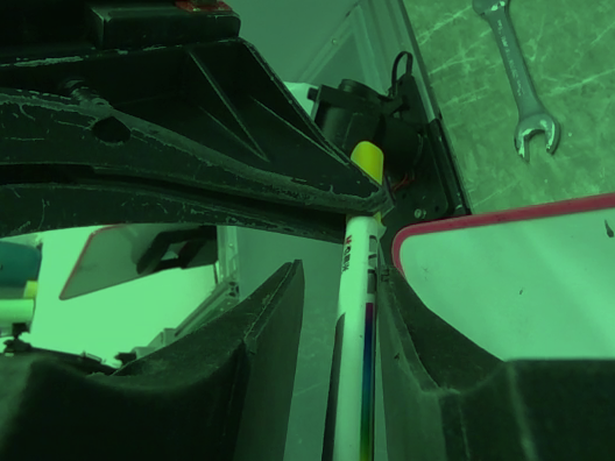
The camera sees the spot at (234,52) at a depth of 178 mm.
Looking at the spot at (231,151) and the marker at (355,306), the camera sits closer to the marker at (355,306).
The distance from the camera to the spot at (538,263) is 236 mm.
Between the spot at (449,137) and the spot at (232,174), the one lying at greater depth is the spot at (449,137).
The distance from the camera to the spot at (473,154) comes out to 504 mm.
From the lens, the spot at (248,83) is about 181 mm away.
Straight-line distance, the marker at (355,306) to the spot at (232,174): 53 mm.
